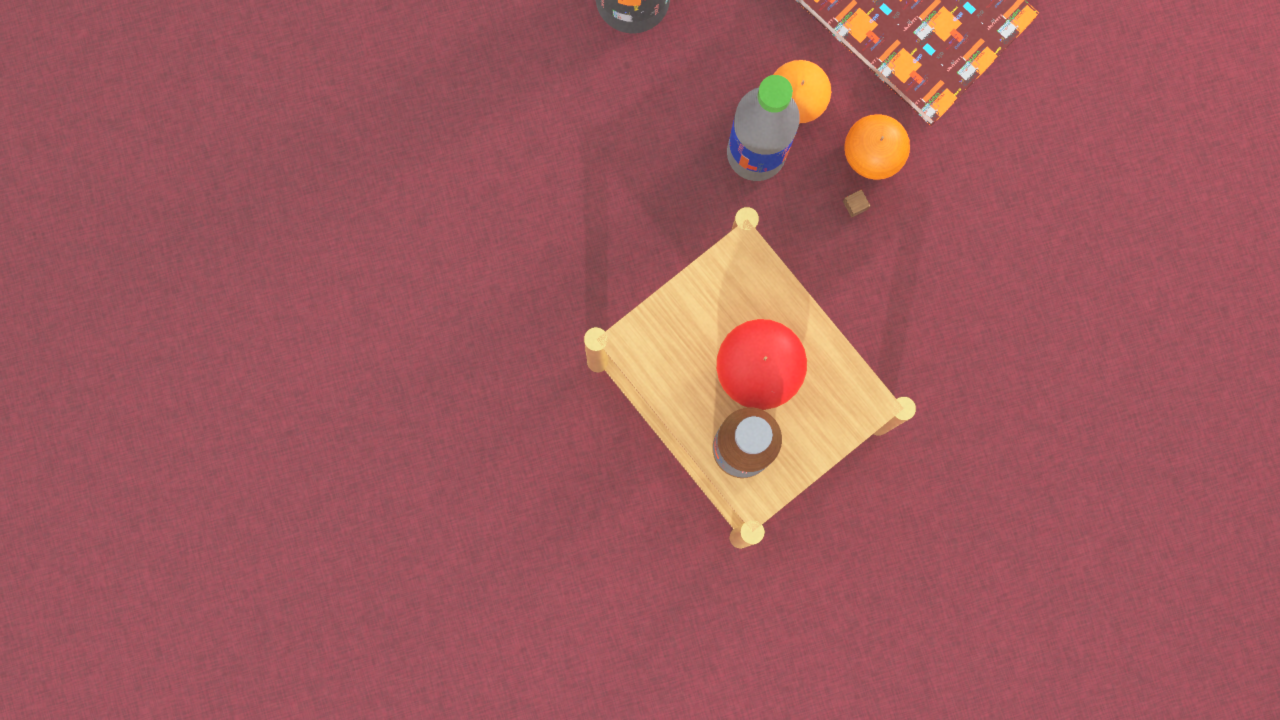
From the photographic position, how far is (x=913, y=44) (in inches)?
74.51

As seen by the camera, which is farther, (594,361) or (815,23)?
(815,23)

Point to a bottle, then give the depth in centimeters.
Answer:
(763, 129), 172.8 centimeters

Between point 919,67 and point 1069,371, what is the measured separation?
1.111 ft

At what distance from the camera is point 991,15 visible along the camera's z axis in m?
1.90

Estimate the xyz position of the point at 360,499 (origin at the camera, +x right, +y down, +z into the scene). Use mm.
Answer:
(-274, 137, 1849)

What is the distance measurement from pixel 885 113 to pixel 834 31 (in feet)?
0.32

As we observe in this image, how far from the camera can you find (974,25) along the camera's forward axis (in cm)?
189.6

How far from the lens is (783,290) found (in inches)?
67.29

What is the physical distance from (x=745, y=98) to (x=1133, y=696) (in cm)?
69.2

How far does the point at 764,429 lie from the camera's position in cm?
154.6

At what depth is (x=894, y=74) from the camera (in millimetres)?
1889

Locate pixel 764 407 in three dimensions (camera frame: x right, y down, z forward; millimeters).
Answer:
(109, 42, 1650)

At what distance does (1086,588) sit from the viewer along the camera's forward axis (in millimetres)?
1846

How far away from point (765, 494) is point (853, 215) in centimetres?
34.3

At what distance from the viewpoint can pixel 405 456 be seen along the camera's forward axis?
185.4 centimetres

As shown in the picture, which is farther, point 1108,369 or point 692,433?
point 1108,369

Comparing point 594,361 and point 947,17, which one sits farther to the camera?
point 947,17
